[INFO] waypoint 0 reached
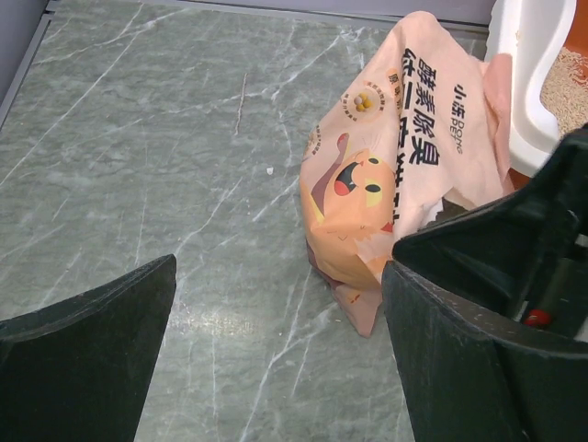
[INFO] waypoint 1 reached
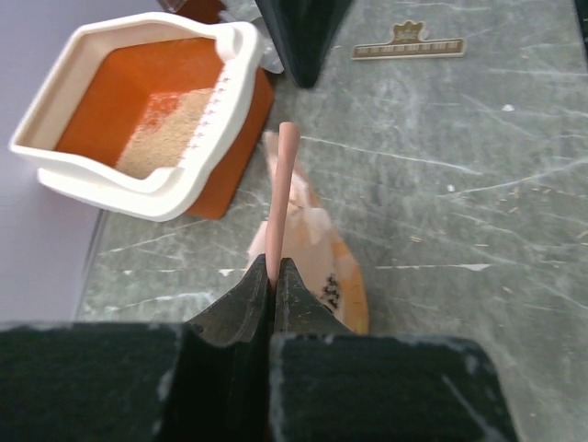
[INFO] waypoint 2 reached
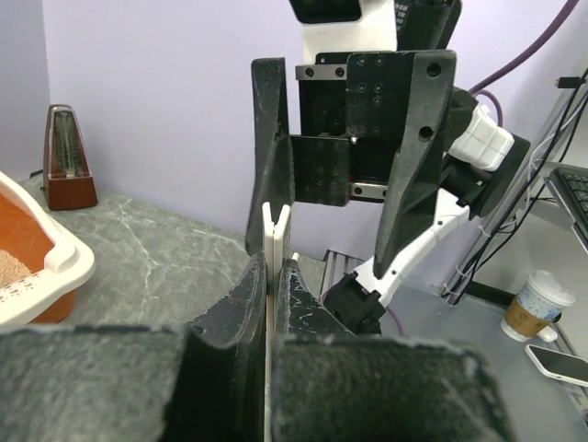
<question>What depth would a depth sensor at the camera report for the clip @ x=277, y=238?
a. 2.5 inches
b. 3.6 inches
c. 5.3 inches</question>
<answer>c</answer>
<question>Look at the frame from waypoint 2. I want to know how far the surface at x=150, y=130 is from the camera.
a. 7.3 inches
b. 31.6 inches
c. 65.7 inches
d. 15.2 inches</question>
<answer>b</answer>
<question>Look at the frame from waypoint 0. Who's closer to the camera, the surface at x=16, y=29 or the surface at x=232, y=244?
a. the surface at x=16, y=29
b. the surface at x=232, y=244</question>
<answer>b</answer>
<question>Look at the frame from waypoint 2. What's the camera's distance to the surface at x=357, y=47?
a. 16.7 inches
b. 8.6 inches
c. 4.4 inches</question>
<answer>b</answer>
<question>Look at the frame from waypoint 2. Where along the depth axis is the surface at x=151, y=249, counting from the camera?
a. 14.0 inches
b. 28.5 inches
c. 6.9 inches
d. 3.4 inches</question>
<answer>b</answer>
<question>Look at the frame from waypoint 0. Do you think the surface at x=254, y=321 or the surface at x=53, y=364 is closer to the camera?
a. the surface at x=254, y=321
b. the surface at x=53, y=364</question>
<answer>b</answer>
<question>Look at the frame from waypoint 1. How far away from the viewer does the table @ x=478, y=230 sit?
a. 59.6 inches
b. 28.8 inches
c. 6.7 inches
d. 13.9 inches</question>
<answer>d</answer>
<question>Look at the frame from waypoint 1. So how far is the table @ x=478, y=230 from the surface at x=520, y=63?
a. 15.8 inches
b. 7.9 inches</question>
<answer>b</answer>
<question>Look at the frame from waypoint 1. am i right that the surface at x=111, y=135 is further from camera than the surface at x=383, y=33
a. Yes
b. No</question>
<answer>a</answer>
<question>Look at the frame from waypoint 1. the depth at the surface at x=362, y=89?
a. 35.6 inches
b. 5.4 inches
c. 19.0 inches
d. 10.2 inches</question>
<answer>c</answer>
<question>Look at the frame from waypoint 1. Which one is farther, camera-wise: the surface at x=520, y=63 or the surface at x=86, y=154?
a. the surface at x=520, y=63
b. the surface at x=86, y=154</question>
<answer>b</answer>
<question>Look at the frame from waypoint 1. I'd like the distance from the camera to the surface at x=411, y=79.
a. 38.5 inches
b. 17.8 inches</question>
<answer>b</answer>
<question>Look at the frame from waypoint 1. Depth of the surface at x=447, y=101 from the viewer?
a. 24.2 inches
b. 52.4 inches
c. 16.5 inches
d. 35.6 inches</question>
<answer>c</answer>
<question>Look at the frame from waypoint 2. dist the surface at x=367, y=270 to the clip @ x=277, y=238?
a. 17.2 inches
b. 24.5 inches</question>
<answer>a</answer>
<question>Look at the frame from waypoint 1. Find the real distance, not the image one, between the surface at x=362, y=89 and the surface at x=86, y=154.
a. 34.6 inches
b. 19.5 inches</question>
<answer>b</answer>
